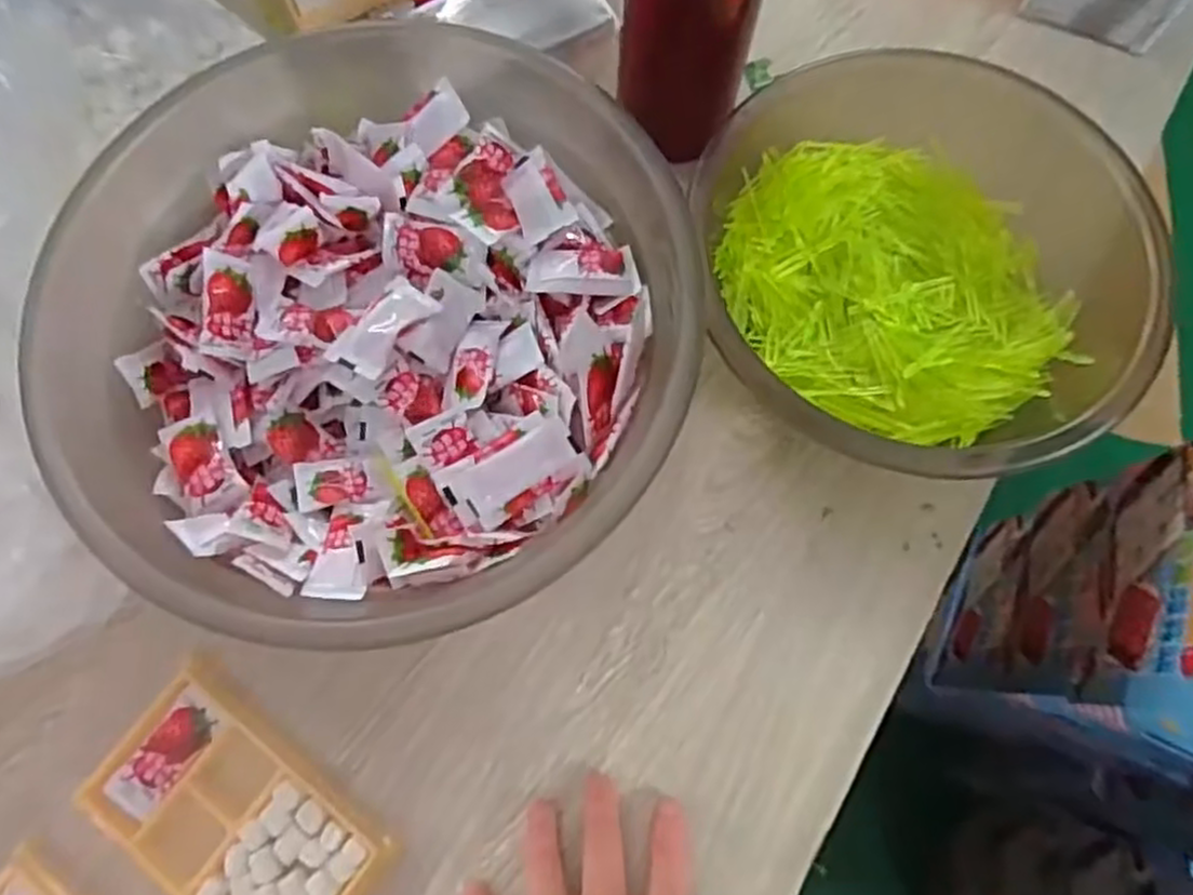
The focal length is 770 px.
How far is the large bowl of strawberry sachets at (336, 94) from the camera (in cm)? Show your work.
Endpoints: (19, 332), (704, 332)
Physical span ≈ 34.6 cm
Span in pixels = 704 − 19 = 685 px
Depth = focal length × physical span ÷ span in pixels = 770 × 34.6 ÷ 685 = 38.9 cm
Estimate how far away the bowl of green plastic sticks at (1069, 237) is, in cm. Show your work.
Endpoints: (707, 270), (1174, 270)
Physical span ≈ 23.7 cm
Span in pixels = 1174 − 707 = 467 px
Depth = focal length × physical span ÷ span in pixels = 770 × 23.7 ÷ 467 = 39.1 cm
